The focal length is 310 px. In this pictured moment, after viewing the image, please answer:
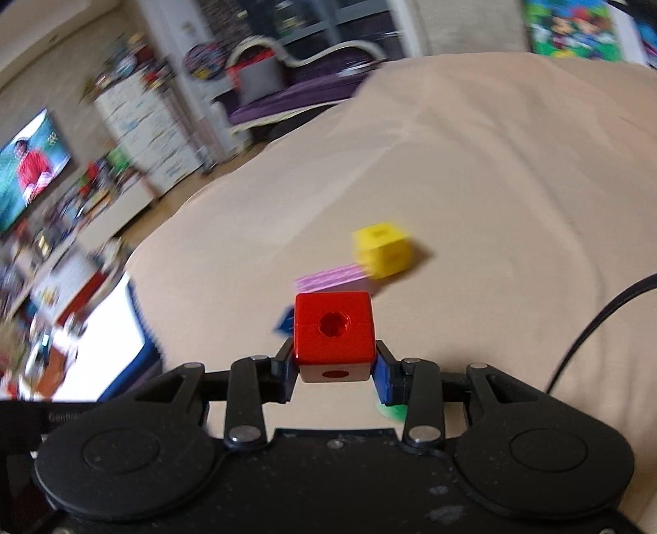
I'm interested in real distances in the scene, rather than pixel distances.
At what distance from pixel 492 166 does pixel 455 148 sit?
76mm

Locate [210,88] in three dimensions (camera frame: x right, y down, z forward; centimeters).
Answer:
(-104.2, -150.8, 202.8)

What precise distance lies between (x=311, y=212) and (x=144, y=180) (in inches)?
97.37

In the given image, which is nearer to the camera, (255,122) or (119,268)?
(119,268)

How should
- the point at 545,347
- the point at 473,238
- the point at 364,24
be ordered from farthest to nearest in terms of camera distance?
the point at 364,24, the point at 473,238, the point at 545,347

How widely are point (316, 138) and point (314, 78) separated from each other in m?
1.58

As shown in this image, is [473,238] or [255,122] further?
[255,122]

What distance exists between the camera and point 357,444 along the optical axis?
54mm

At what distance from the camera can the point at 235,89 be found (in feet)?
6.62

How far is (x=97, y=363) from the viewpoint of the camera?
0.53m

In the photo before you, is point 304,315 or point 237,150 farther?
point 237,150

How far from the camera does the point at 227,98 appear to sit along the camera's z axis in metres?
2.01

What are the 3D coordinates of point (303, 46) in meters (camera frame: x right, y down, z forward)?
(-0.261, -1.717, 1.864)

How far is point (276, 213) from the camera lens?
458mm

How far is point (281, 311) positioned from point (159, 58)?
2745mm

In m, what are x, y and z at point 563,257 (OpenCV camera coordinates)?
(0.191, -0.012, 0.207)

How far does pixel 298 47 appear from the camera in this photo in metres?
1.89

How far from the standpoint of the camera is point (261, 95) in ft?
6.21

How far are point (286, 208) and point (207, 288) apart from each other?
0.17m

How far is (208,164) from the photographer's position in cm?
233.0

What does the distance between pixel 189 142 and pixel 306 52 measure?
122.4 cm

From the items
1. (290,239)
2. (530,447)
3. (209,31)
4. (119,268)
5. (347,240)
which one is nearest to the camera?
(530,447)

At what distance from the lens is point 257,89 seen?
6.191 ft
